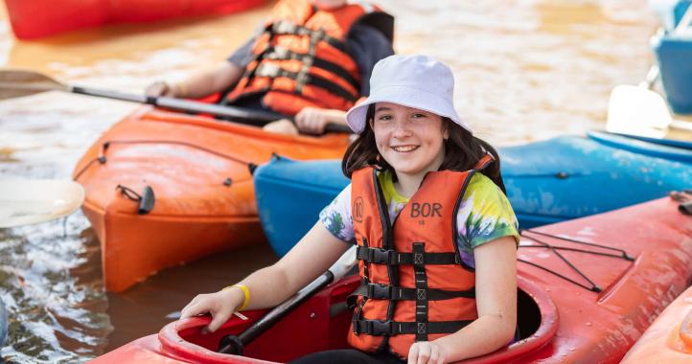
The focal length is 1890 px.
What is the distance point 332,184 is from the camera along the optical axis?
6.30m

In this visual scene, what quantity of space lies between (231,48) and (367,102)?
10.8 m

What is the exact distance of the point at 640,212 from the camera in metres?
5.61

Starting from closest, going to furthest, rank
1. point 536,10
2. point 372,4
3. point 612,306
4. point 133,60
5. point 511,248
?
1. point 511,248
2. point 612,306
3. point 372,4
4. point 133,60
5. point 536,10

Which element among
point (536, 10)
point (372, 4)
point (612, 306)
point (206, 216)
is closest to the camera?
point (612, 306)

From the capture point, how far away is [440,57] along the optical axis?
13879 mm

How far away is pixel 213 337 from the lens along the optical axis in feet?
13.0

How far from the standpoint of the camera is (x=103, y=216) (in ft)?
20.1

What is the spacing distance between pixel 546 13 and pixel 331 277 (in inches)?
534

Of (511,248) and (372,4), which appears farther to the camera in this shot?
(372,4)

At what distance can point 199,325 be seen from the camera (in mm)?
3897

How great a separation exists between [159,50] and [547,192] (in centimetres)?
829

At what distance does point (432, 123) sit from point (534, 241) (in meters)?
1.36

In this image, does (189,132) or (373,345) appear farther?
(189,132)

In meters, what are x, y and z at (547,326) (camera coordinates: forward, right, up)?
(4.03, 0.43, -0.31)

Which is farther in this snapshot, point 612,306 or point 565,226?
point 565,226

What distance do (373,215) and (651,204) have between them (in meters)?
1.94

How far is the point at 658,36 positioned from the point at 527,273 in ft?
18.6

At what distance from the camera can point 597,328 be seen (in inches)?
168

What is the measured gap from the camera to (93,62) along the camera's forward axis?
1336 centimetres

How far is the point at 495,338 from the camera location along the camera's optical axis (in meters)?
3.69

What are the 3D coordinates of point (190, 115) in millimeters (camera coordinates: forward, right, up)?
(7476, -615, 263)

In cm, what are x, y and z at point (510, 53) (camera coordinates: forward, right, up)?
(1424, 124, 97)
